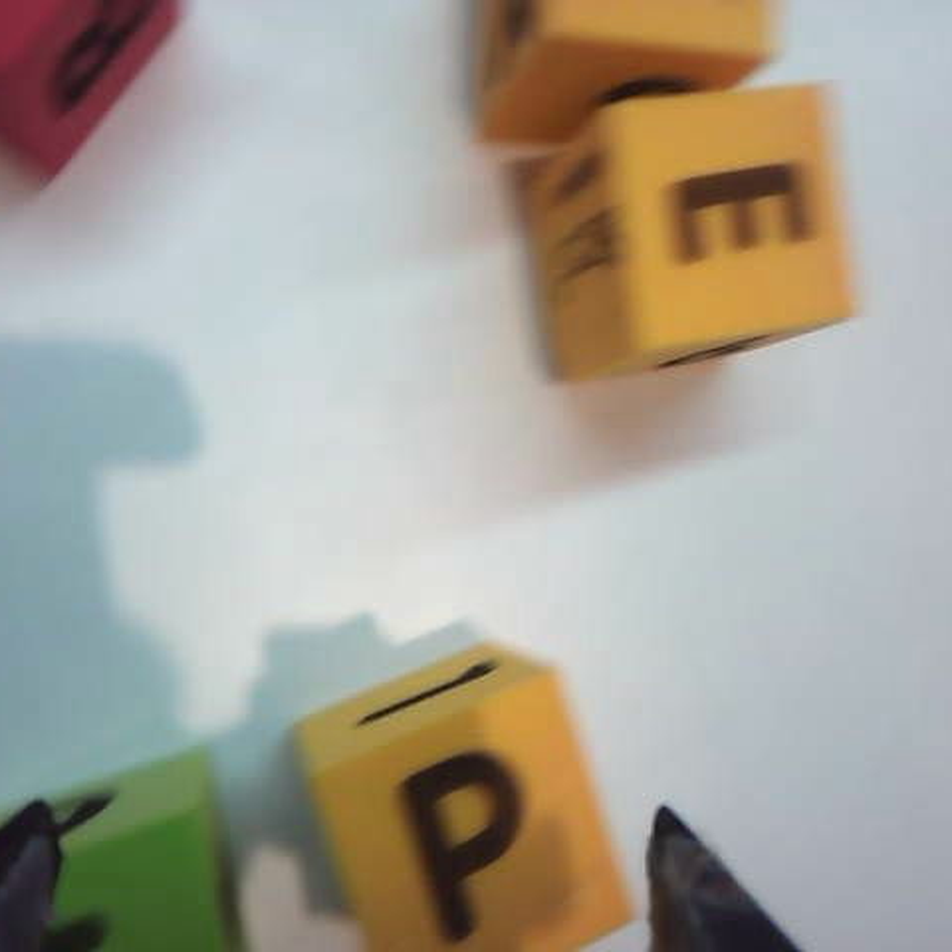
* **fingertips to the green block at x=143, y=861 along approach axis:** 3.8 cm
